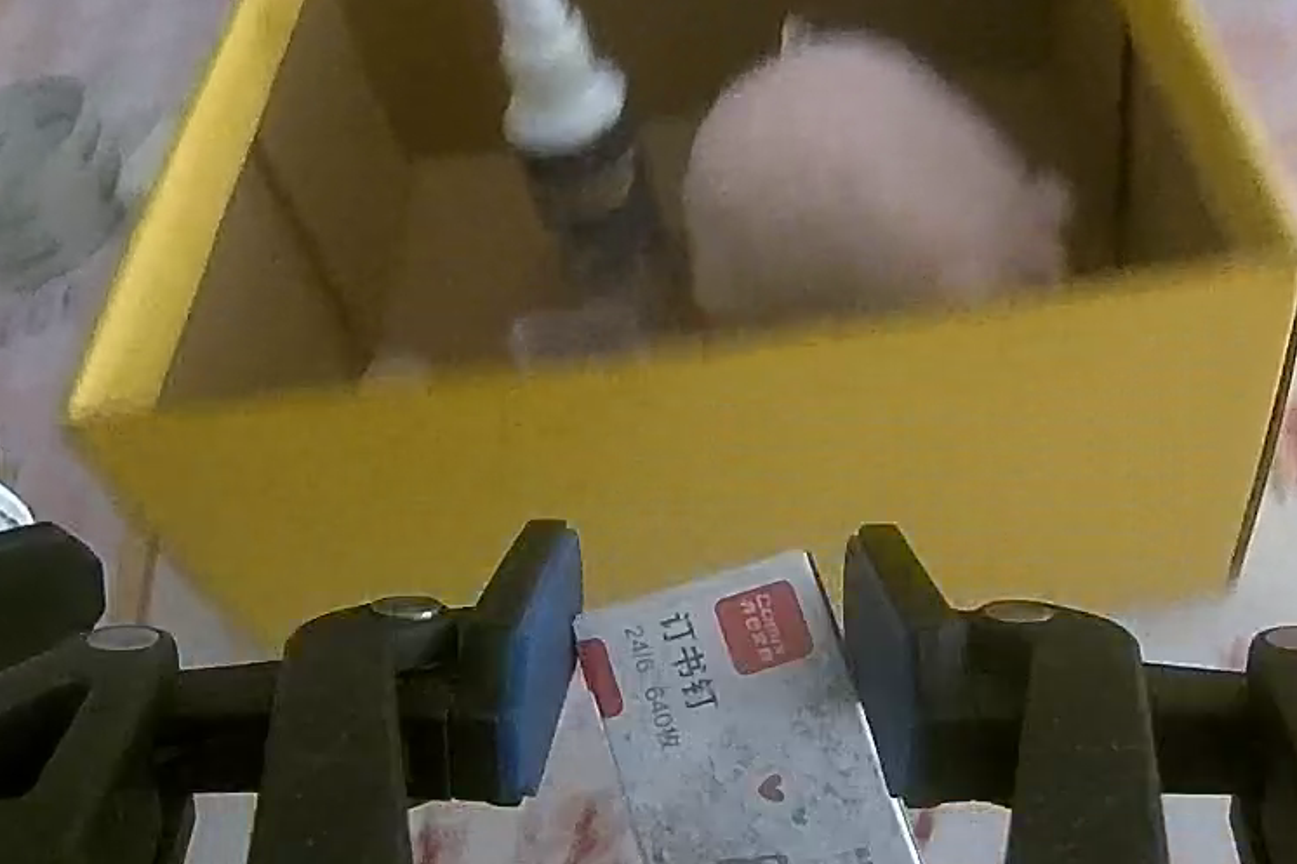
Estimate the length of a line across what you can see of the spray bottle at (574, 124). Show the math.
Actual size: about 3.3 cm
Opposite edges: (508, 143), (629, 110)
Size in pixels = sqrt((629 - 508)^2 + (143 - 110)^2) = 125 px
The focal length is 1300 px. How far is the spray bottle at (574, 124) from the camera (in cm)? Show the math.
Depth = focal length * actual size / size in pixels = 1300 * 3.3 / 125 = 34.3 cm
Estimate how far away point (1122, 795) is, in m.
0.07
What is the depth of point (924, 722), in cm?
9.3
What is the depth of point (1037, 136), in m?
0.41
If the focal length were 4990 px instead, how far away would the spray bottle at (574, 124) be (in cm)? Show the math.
Depth = focal length * actual size / size in pixels = 4990 * 3.3 / 125 = 131.7 cm
